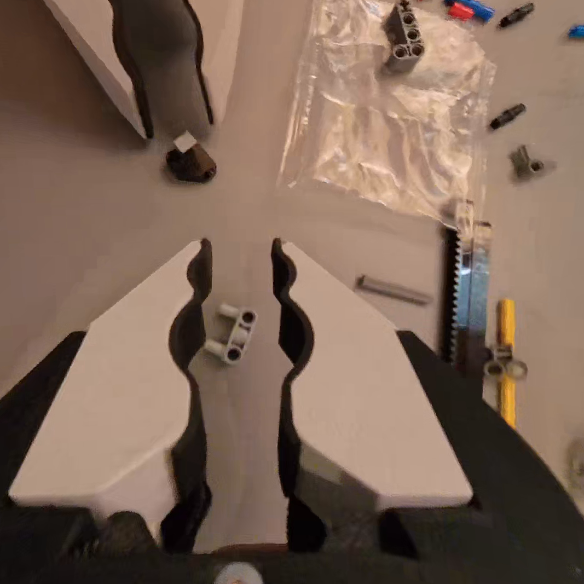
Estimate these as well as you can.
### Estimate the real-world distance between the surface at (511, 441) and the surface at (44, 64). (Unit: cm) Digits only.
22.3

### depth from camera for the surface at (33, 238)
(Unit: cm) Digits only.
17.4

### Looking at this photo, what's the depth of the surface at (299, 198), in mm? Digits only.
196

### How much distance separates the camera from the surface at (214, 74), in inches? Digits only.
6.5

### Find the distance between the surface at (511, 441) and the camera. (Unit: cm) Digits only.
7.6

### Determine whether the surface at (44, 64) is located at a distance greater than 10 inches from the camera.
no

